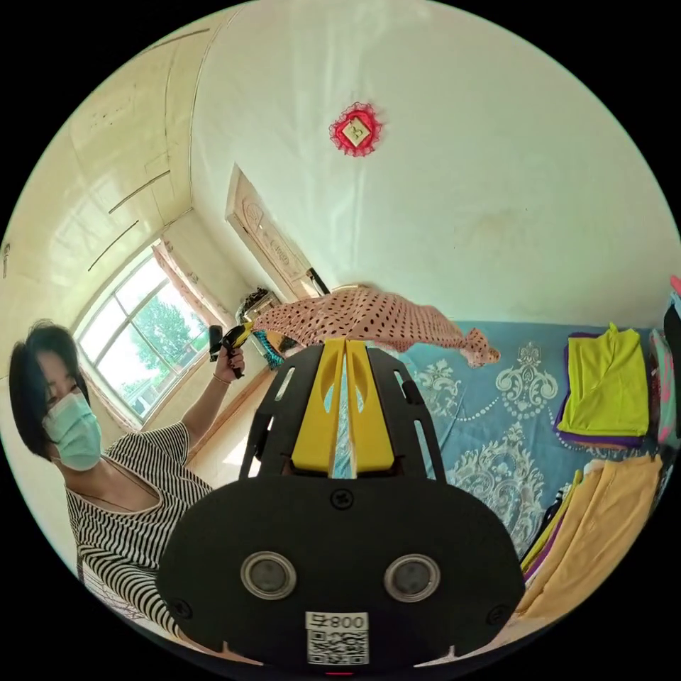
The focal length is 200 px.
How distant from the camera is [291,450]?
0.203 feet

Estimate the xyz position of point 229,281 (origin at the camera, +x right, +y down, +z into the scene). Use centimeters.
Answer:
(-216.4, -126.1, 334.0)

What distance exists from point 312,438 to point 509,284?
1.028 m

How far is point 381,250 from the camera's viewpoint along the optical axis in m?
1.077

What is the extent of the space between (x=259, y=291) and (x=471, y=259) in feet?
9.679

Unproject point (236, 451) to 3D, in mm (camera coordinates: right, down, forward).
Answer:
(-1680, 1654, 2643)

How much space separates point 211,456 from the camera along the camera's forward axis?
2.884 metres

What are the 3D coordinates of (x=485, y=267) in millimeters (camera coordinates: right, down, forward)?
(647, -361, 718)

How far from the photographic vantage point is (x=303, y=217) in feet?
4.191

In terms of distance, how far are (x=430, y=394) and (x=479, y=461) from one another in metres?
0.369

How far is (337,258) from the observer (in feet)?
4.599

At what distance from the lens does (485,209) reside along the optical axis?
542 millimetres

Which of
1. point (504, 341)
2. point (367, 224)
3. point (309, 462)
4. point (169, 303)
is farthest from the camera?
point (169, 303)

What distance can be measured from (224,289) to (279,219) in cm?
250.1

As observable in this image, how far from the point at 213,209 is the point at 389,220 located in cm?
292.9

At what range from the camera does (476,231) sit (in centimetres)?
63.8

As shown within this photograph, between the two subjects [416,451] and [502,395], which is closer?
[416,451]

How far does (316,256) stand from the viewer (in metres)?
1.554

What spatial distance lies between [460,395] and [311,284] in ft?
6.143

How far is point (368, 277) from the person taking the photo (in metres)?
1.330

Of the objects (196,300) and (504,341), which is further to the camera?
(196,300)

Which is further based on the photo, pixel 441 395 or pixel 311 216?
pixel 311 216

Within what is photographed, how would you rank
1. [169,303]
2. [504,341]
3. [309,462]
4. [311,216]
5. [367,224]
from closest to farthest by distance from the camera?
[309,462] < [504,341] < [367,224] < [311,216] < [169,303]
